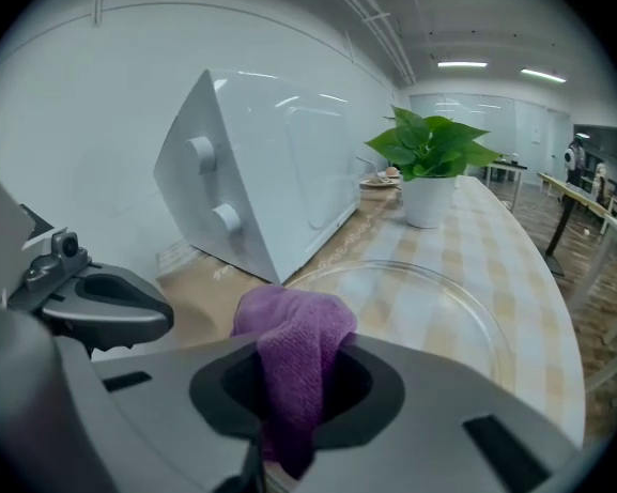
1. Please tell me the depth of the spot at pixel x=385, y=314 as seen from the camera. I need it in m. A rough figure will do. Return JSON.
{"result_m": 0.15}
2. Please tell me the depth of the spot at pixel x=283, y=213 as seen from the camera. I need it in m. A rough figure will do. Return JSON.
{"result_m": 0.18}
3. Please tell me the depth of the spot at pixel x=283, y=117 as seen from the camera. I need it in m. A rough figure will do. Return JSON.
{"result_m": 0.15}
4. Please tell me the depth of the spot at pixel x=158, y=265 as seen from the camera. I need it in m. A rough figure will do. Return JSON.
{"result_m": 0.39}
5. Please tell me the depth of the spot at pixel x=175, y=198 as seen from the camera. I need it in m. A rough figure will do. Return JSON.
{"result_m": 0.28}
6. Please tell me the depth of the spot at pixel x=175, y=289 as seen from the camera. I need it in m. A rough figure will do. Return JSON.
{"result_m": 0.26}
